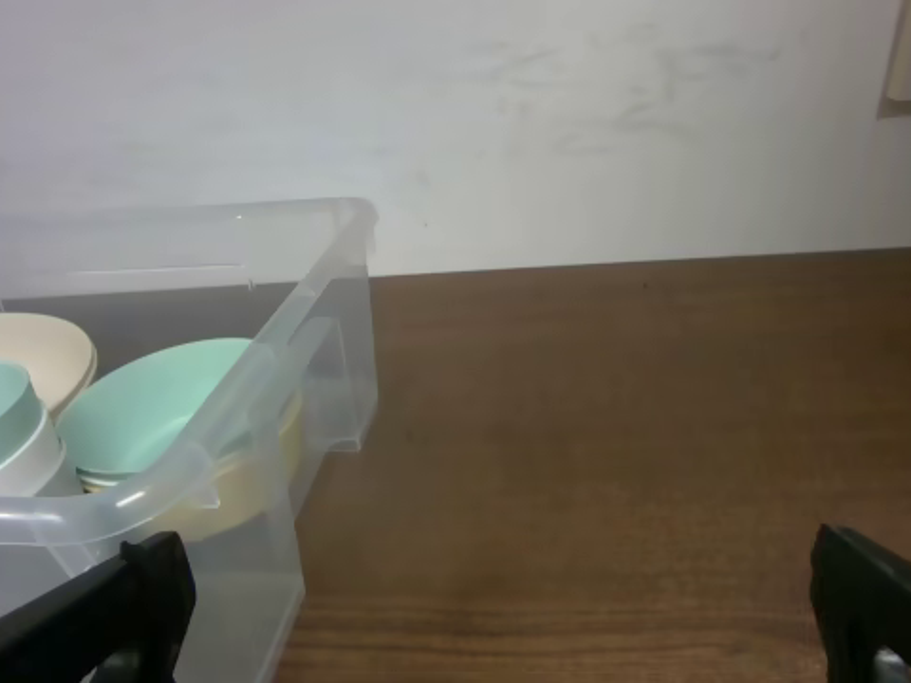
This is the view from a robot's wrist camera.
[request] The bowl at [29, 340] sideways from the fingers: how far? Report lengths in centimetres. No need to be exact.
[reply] left by 31
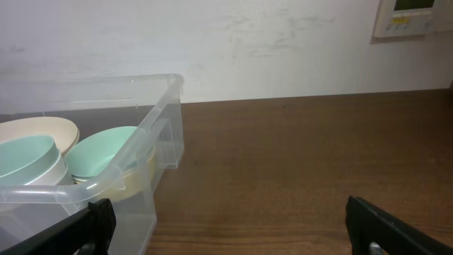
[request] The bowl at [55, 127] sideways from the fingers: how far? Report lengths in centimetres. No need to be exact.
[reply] left by 30
